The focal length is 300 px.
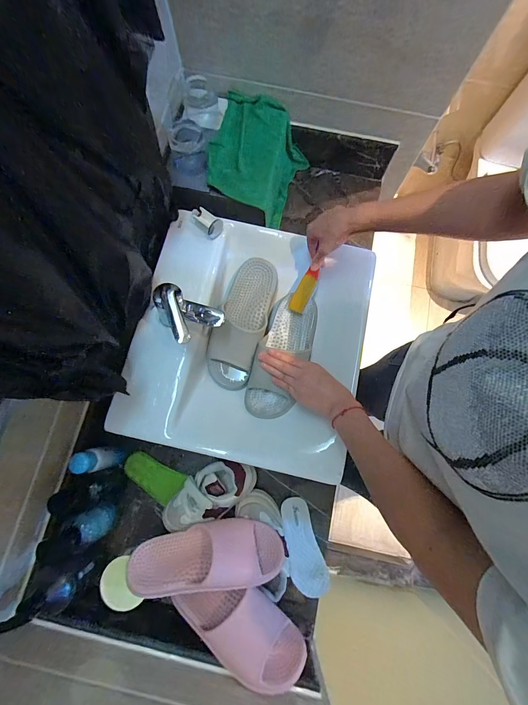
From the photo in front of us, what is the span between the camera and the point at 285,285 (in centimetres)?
64.5

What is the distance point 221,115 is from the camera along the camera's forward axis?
2.111 feet

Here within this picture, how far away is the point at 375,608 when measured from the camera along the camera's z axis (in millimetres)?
885

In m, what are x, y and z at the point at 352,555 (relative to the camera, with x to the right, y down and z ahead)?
(0.314, 0.720, 1.062)

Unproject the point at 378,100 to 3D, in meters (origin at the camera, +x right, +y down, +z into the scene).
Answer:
(0.234, -0.513, 0.609)

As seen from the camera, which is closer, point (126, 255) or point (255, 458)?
point (126, 255)

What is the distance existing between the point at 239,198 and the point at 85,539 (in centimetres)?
67.8

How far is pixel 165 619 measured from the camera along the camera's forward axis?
0.505 metres

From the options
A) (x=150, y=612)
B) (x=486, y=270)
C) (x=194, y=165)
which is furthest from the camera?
(x=486, y=270)

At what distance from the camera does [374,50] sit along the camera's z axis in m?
0.533

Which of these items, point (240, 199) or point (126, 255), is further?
point (240, 199)

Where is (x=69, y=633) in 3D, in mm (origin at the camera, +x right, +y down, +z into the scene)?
(-289, 417, 445)

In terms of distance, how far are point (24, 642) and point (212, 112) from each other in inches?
37.78

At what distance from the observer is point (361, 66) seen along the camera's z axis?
22.01 inches

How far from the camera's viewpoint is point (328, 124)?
666mm

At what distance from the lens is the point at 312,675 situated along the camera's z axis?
471 mm

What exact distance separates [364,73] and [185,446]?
767mm

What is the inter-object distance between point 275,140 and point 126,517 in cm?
83.1

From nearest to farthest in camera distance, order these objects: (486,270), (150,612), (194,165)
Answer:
(150,612) < (194,165) < (486,270)

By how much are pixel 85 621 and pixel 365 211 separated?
76.1 centimetres

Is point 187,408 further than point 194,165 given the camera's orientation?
No

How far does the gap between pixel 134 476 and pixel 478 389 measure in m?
0.598

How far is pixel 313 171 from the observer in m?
0.767
